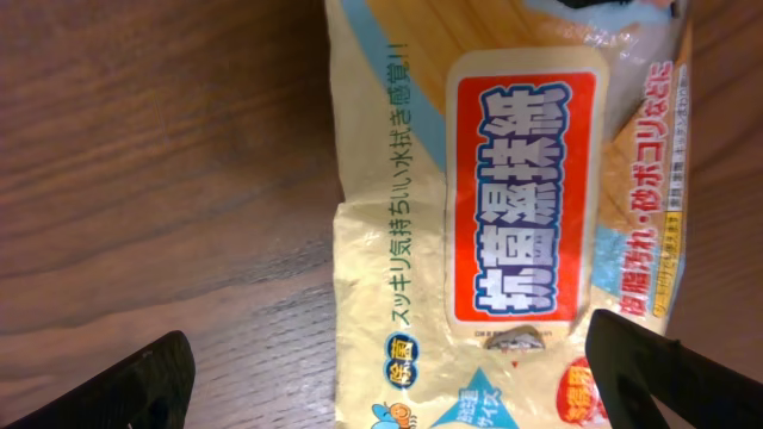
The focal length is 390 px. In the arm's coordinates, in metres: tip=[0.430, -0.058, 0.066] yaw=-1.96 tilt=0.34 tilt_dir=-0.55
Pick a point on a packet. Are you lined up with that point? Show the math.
Packet: pixel (513, 99)
Going straight down, the gripper lands at: (371, 301)
Offset right in the picture ≈ 0.044 m
Offset up in the picture ≈ 0.068 m
Picture right, in the arm's axes = (cos(yaw), sin(yaw)) = (cos(-1.96), sin(-1.96)) = (-0.379, -0.925)
Picture up, in the arm's axes = (-sin(yaw), cos(yaw)) = (0.925, -0.379)
Move = offset right × picture right + offset up × picture up = 0.044 × (-0.379, -0.925) + 0.068 × (0.925, -0.379) = (0.046, -0.066) m
New position = tip + move = (0.430, -0.058) + (0.046, -0.066) = (0.476, -0.124) m
Length of the move = √(0.046² + (-0.066)²) = 0.080 m
Lined up (within 0.02 m)? 0.080 ≥ 0.02, so no
